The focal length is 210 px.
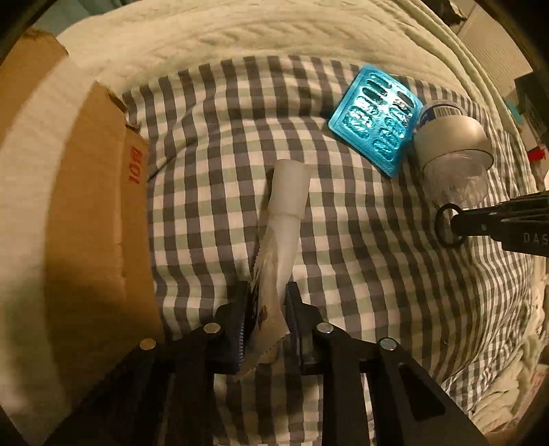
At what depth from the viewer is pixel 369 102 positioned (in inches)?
4.79

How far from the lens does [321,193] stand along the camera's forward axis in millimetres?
120

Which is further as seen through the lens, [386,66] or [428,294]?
[386,66]

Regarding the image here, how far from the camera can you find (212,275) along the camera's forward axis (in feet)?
0.385

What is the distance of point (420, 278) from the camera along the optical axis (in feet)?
0.346

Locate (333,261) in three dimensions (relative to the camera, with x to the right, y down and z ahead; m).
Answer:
(0.035, 0.019, 0.116)

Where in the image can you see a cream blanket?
(240,31)

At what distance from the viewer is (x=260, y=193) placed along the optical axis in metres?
0.119

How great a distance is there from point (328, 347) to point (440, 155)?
0.426ft

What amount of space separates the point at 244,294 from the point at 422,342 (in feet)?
0.400

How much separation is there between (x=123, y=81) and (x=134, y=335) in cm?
18.3

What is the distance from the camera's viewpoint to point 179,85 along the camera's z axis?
0.376 feet

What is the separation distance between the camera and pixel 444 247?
0.367 ft

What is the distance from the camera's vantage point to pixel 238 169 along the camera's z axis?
0.119 metres

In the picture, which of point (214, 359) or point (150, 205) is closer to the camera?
point (214, 359)

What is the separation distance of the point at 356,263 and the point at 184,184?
114 mm

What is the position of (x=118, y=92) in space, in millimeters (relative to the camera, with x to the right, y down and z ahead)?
(-120, -107, 107)
